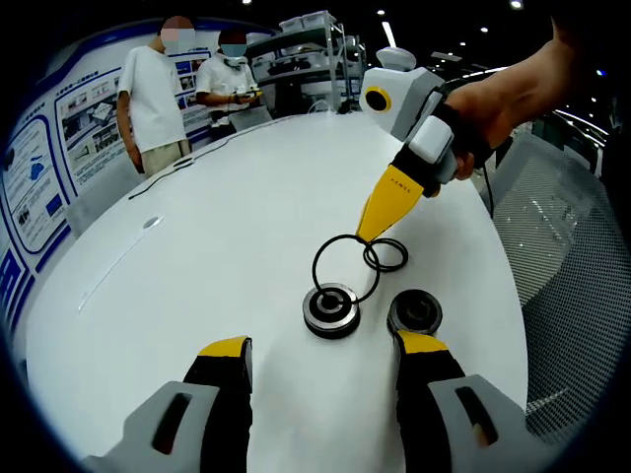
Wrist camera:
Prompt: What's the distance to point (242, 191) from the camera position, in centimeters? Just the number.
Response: 36.5

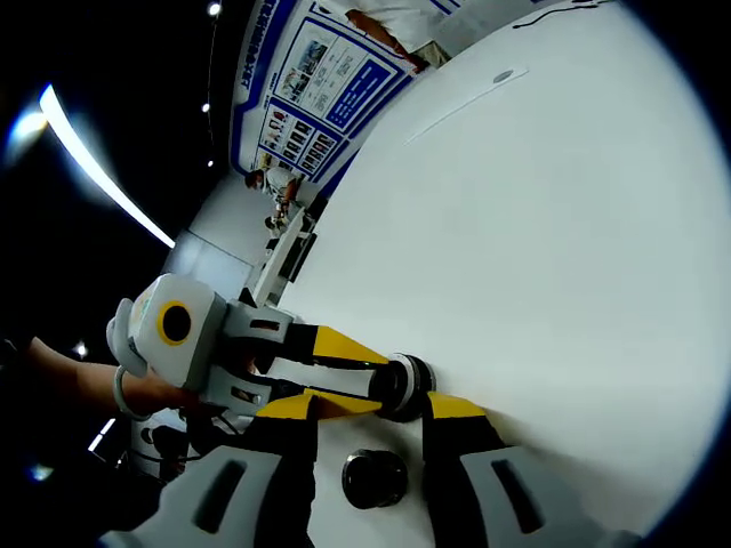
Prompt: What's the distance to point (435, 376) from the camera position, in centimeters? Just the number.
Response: 13.4

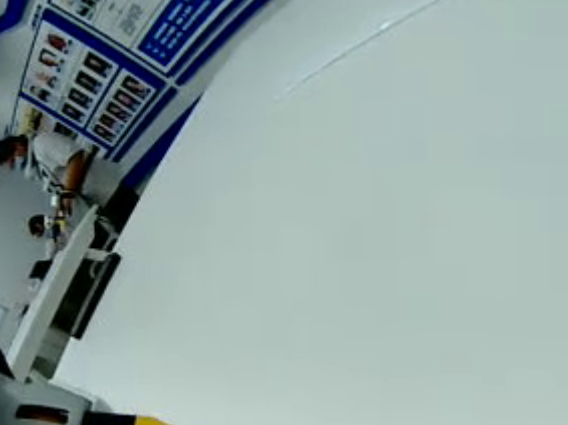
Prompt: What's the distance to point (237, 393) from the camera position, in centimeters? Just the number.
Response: 20.4

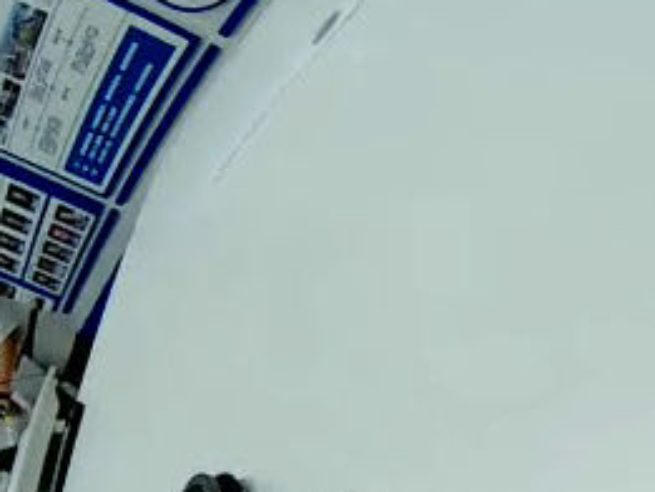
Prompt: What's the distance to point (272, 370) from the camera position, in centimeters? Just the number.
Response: 23.5

